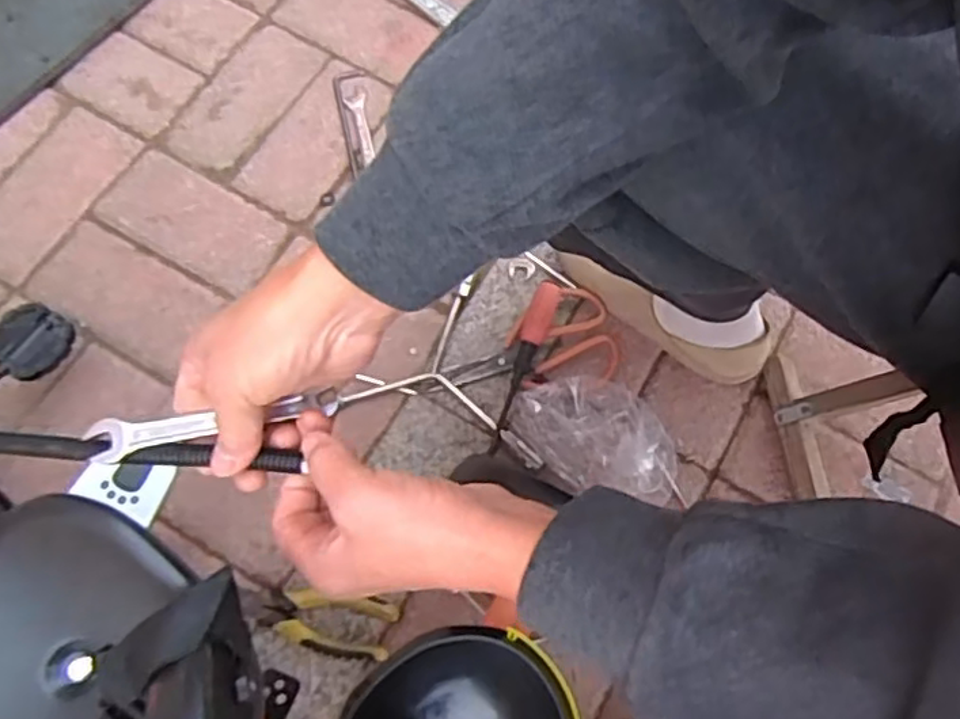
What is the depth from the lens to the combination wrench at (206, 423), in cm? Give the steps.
Edge pixels: (89, 459), (338, 404)
Real size parallel to the image plane: about 12.8 cm
Size in the image = sqrt((338 - 89)^2 + (459 - 404)^2) = 255 px
Focal length: about 760 px
Depth = focal length * real size / size in the image = 760 * 12.8 / 255 = 38.1 cm
